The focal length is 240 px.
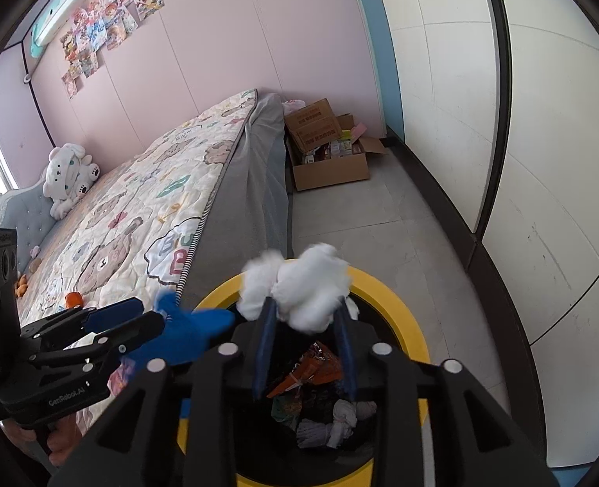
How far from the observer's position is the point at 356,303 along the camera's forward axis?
26.3 cm

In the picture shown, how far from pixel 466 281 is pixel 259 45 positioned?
1.638 meters

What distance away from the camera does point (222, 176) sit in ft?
1.671

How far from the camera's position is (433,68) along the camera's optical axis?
555 millimetres

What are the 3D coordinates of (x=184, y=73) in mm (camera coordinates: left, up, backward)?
(778, 1134, -1172)

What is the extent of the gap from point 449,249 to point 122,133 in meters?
2.346

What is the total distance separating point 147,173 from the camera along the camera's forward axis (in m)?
0.802

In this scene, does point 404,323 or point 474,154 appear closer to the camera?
point 404,323

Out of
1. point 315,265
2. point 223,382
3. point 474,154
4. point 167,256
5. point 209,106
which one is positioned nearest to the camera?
point 223,382

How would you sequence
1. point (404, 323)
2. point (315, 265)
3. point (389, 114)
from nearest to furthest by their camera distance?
point (315, 265), point (404, 323), point (389, 114)

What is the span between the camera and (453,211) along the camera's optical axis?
0.748 metres

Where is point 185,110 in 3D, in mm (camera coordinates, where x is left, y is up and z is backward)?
(817, 938, -1375)

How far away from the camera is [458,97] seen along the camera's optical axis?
0.493 meters

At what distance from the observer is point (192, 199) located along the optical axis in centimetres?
43.4

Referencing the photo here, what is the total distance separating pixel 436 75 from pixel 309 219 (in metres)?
0.881

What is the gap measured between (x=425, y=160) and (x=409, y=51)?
1.626ft

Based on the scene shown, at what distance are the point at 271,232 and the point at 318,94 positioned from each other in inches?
45.14

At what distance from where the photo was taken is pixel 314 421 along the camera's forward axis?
0.328m

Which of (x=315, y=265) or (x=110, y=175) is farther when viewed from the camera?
(x=110, y=175)

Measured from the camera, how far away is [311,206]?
1.278 metres

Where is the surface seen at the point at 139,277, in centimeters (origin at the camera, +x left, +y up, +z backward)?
(25.4, -5.4, -31.7)

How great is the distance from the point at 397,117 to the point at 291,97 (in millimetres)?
680

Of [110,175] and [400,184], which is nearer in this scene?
[400,184]
